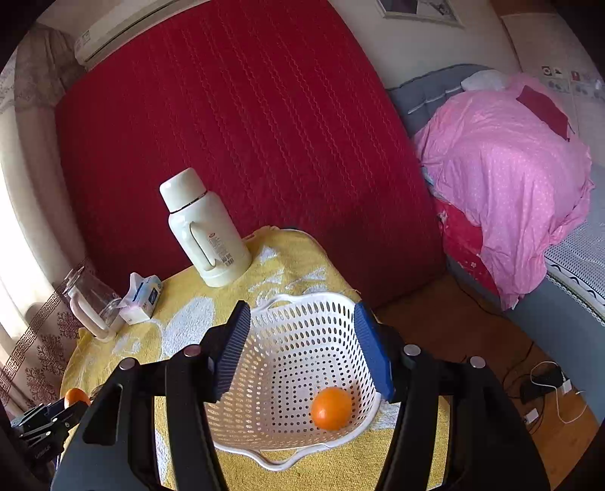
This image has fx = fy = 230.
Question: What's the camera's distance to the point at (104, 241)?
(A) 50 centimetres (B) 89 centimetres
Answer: B

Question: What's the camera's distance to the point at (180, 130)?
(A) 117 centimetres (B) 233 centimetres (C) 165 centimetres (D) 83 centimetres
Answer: D

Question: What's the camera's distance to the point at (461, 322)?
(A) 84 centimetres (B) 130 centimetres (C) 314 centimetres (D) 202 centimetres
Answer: A

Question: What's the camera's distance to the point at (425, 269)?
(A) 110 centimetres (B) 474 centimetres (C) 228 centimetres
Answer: A

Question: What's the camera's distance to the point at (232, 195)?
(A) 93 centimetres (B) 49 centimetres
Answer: A

